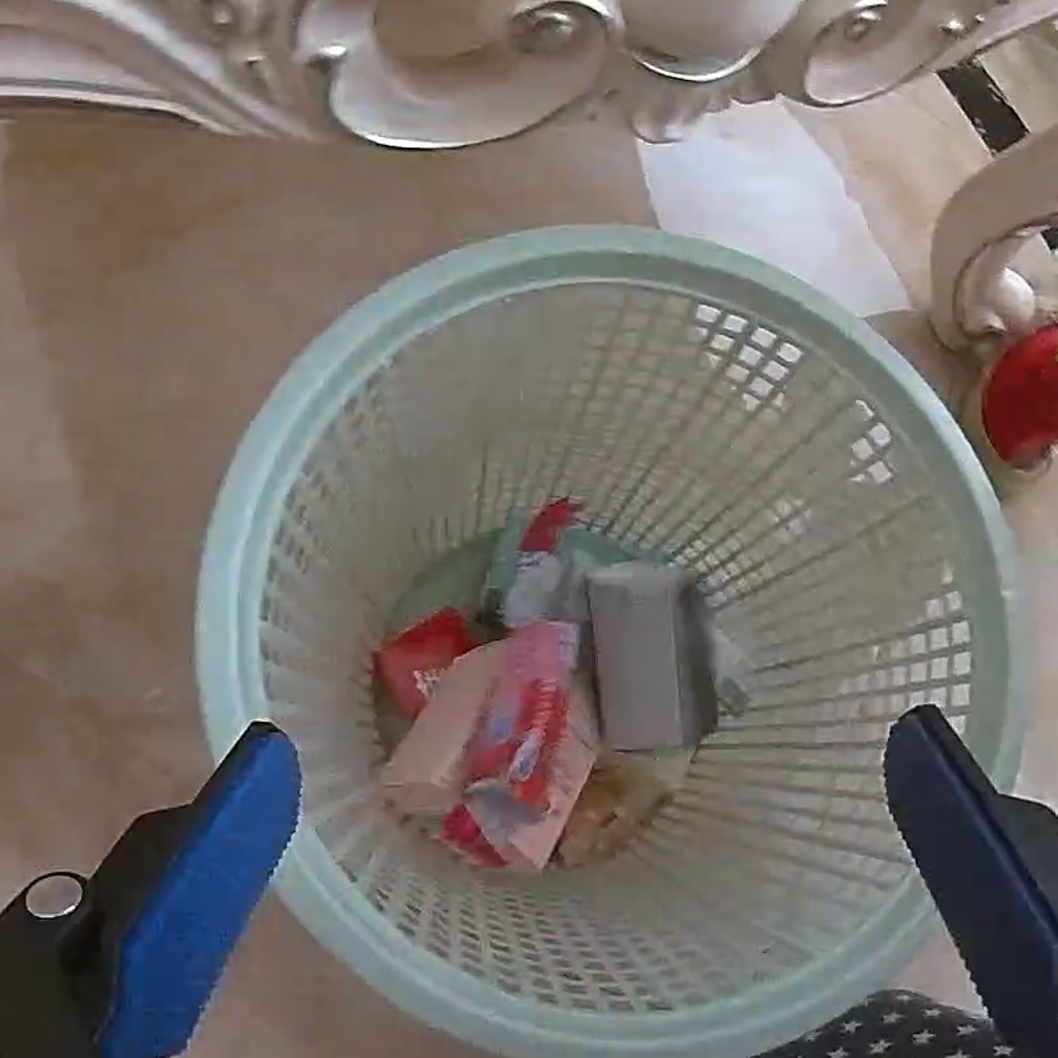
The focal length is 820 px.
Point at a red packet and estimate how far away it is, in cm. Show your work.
Position in the image: (408, 661)
Opposite edges: (388, 693), (456, 611)
Span in pixels = √((456 - 388)² + (693 - 611)²) = 107 px
True span ≈ 5.2 cm
Distance = focal length · true span / span in pixels = 820 · 5.2 / 107 = 39.9 cm
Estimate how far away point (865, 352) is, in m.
0.257
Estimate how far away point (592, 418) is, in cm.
32.4
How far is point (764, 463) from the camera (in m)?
0.317
